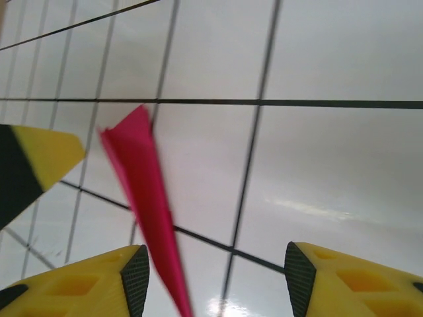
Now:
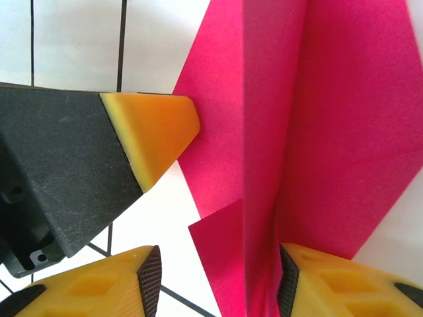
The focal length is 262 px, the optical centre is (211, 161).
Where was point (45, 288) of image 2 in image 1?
on the gripper
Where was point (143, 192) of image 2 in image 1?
moved
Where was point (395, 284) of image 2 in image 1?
on the gripper
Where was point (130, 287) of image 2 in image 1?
on the gripper
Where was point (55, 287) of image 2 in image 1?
on the gripper
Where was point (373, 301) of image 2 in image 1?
on the gripper
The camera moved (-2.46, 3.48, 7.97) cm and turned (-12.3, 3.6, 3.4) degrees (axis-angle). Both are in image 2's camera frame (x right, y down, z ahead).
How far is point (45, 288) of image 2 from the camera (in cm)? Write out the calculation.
Same point in image 1: it moves with the camera, so can't triangulate
Depth by eye: about 6.4 cm
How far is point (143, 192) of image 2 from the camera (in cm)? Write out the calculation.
Same point in image 1: it moved, so can't triangulate
Depth by eye: about 9.0 cm
